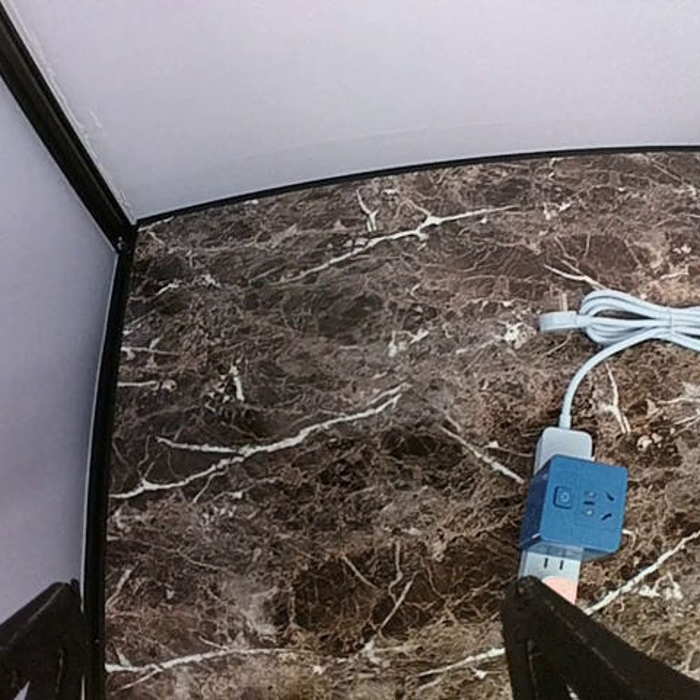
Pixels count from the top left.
- gripper tip distance to the blue cube socket seen at <578, 496>: 27 centimetres
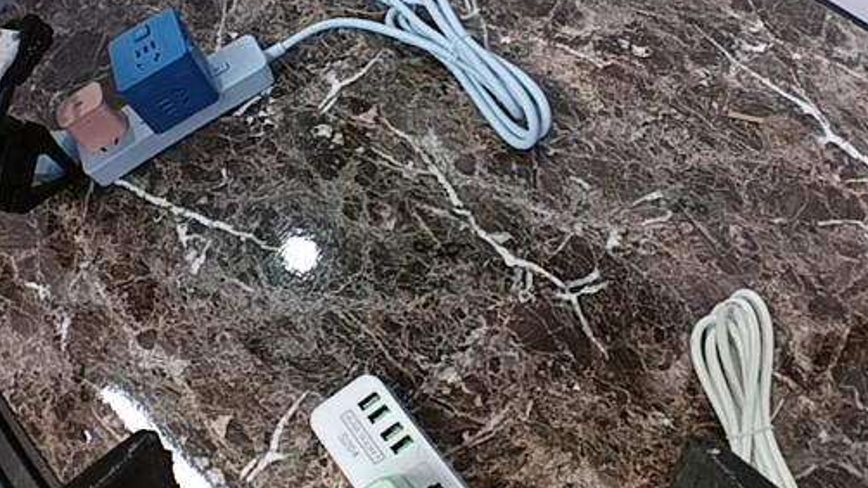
- gripper tip distance to the blue cube socket seen at <159, 70>: 36 centimetres
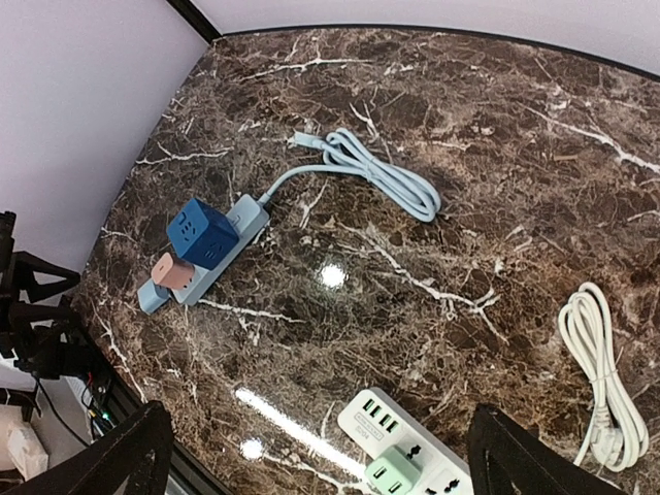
- gripper tip distance to the plug seen at <393, 473>: 20 centimetres
